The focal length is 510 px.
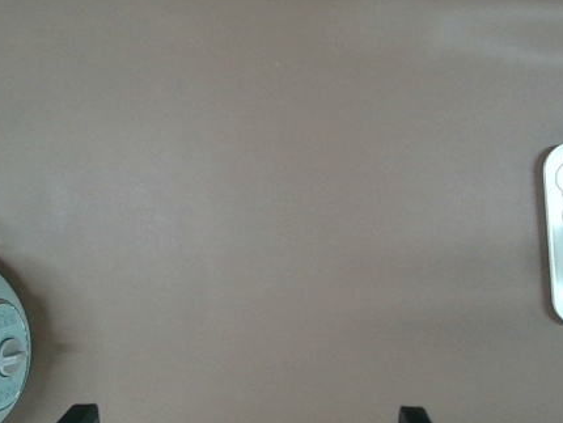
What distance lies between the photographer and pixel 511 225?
2.021 ft

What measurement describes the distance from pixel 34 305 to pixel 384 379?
1.439 feet

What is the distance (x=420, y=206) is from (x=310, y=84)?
19.9 centimetres

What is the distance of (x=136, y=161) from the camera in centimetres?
62.3

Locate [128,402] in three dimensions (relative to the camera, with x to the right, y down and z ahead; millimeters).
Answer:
(-188, 235, 609)

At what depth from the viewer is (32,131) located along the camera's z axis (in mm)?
626

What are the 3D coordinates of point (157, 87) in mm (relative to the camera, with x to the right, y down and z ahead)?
(-151, -151, 627)

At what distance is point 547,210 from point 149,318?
0.501 meters

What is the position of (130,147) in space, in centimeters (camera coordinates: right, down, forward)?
(-18.5, -7.8, 62.4)

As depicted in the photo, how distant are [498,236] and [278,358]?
0.306 meters

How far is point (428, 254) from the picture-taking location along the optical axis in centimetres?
61.5

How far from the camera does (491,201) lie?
618 mm

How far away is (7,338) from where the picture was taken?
536 millimetres

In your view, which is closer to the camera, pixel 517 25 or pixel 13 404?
pixel 13 404

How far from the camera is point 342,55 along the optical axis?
62.7cm

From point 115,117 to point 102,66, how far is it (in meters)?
0.065

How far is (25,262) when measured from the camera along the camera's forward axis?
0.618 m

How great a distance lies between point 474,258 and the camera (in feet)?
2.016

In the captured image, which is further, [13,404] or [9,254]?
[9,254]

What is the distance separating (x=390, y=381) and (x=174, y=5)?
1.736 feet
